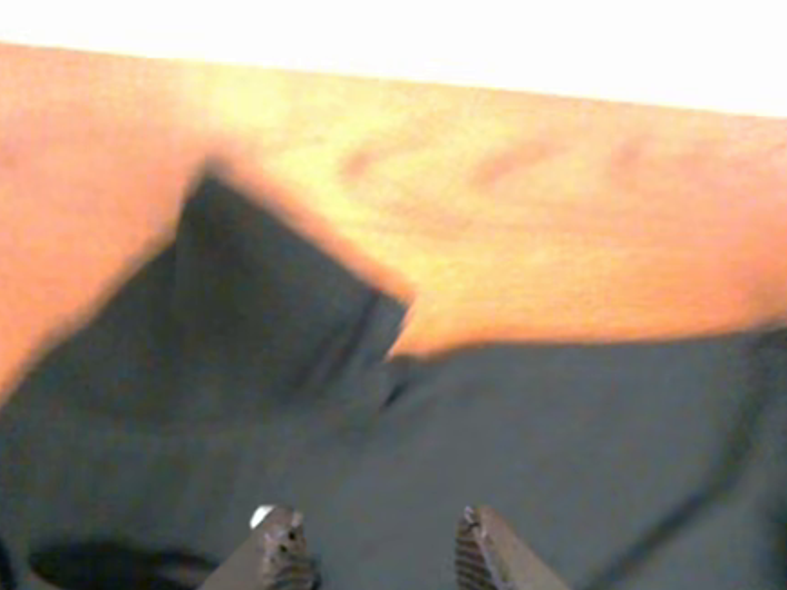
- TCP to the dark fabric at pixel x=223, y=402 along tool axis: 19.0 centimetres
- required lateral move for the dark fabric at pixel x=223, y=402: Left
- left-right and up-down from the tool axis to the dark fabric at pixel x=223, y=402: 8.4 centimetres to the left / 9.9 centimetres down
